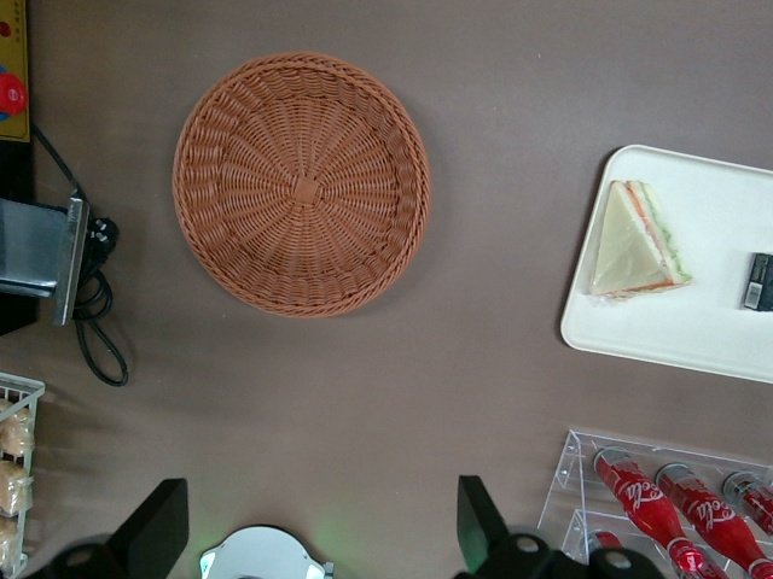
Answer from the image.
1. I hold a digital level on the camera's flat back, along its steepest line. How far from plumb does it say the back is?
about 76 degrees
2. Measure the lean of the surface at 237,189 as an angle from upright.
about 86 degrees
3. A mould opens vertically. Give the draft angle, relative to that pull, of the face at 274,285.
about 42 degrees
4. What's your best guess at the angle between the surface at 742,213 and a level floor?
about 1 degree
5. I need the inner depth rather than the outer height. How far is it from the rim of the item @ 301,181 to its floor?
about 0.05 metres
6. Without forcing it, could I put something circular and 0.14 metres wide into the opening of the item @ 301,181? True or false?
true
